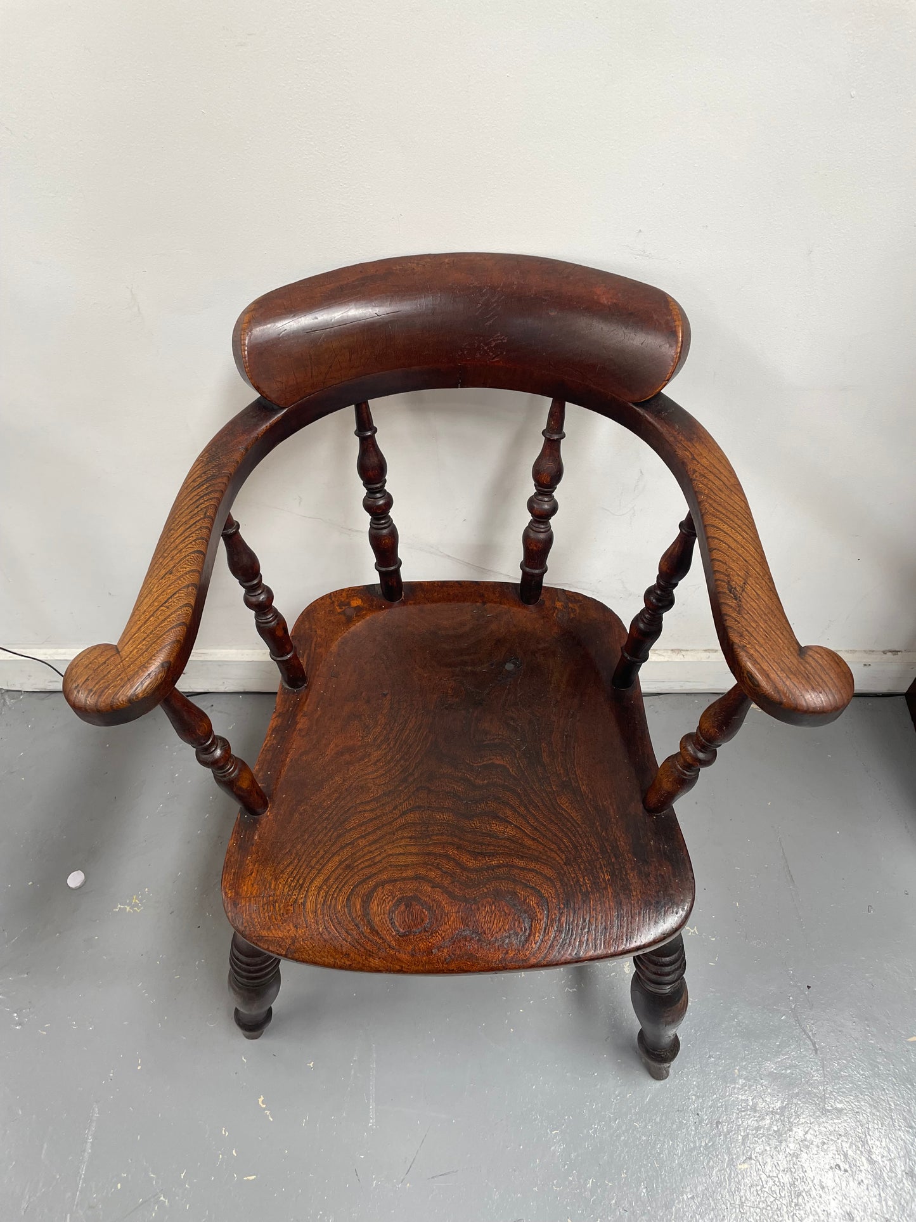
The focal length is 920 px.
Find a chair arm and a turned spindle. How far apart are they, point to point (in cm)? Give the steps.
Chair arm: at (744, 578), depth ≈ 71.8 cm
Turned spindle: at (541, 506), depth ≈ 95.7 cm
Offset across the image ≈ 16.1 cm
Depth offset = 95.7 - 71.8 = 23.9 cm
Total distance = √(offset across the image² + depth offset²) = √(16.1² + 23.9²) = 28.8 cm
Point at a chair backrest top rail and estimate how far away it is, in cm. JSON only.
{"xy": [463, 326], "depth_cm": 84.5}
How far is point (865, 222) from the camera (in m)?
0.896
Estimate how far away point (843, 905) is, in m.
1.196
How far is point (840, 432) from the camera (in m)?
1.083
